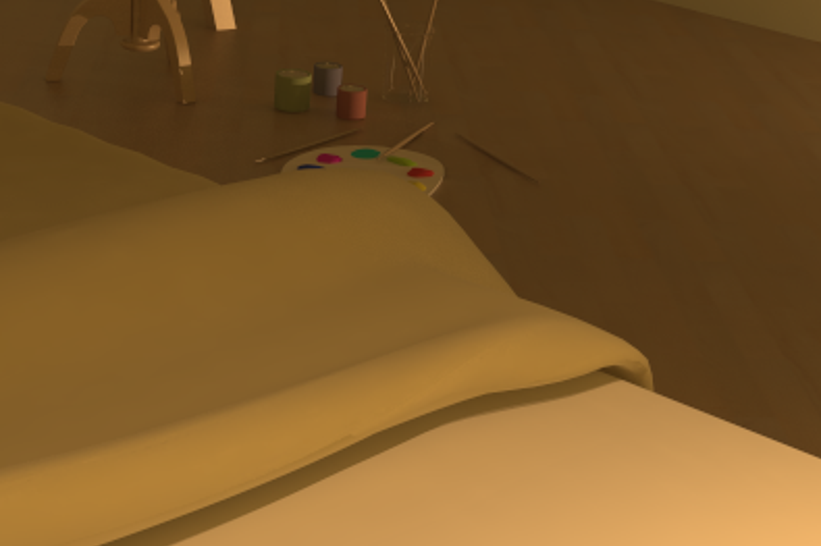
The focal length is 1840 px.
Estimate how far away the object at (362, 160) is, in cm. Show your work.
Opposite edges: (288, 160), (441, 183)
Real span: about 28.5 cm
Span in pixels = sqrt((441 - 288)^2 + (183 - 160)^2) = 155 px
Distance = focal length * real span / span in pixels = 1840 * 28.5 / 155 = 338.3 cm
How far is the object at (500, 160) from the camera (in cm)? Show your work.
Opposite edges: (452, 131), (538, 182)
Real span: about 19.4 cm
Span in pixels = sqrt((538 - 452)^2 + (182 - 131)^2) = 100 px
Distance = focal length * real span / span in pixels = 1840 * 19.4 / 100 = 357.0 cm
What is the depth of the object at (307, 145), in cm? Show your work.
Opposite edges: (253, 163), (358, 130)
Real span: about 21.1 cm
Span in pixels = sqrt((358 - 253)^2 + (163 - 130)^2) = 110 px
Distance = focal length * real span / span in pixels = 1840 * 21.1 / 110 = 352.9 cm
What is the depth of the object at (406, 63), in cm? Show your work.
Opposite edges: (428, 17), (426, 101)
Real span: about 17.9 cm
Span in pixels = sqrt((428 - 426)^2 + (101 - 17)^2) = 84 px
Distance = focal length * real span / span in pixels = 1840 * 17.9 / 84 = 392.1 cm
